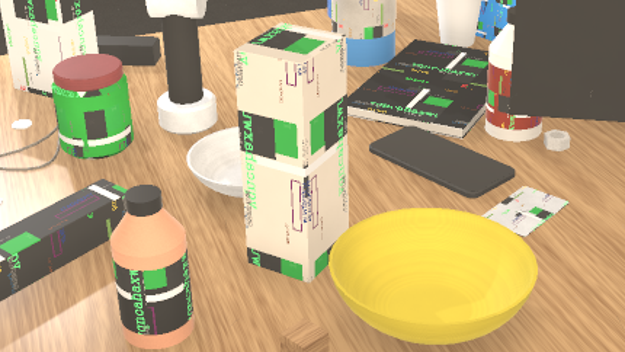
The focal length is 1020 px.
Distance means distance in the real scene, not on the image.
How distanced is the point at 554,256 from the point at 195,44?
48.2 centimetres

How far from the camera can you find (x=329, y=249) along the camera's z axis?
0.968 m

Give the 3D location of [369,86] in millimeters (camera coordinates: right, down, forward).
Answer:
(73, -114, 1299)

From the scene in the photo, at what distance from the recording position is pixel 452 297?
0.919 meters

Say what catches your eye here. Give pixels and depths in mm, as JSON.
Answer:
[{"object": "jar", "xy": [92, 106], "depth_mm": 1136}, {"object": "box", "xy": [37, 245], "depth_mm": 949}, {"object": "cup", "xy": [458, 12], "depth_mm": 1403}]

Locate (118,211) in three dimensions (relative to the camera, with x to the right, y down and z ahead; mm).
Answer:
(-195, 36, 1020)

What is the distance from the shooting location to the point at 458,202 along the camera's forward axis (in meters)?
1.068

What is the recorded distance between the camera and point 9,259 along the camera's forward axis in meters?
0.929

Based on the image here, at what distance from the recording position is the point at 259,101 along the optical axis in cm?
88.3

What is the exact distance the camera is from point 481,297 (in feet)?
3.001

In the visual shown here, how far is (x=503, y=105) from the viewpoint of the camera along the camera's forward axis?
3.830 feet

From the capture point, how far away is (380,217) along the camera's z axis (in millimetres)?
949

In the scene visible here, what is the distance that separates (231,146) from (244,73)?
284 millimetres

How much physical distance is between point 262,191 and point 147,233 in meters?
0.138

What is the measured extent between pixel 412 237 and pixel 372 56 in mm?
476
